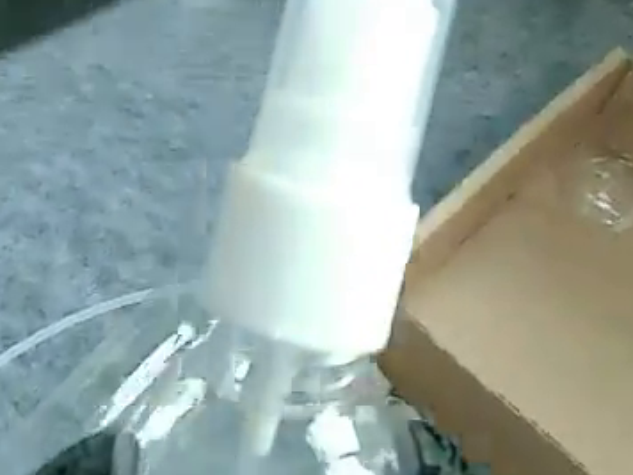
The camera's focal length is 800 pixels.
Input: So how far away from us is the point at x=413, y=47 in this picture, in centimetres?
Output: 8.3
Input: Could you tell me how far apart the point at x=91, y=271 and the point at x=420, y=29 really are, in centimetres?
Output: 20.2
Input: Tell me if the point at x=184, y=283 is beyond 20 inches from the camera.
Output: no
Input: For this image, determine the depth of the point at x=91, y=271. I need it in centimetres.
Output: 26.4
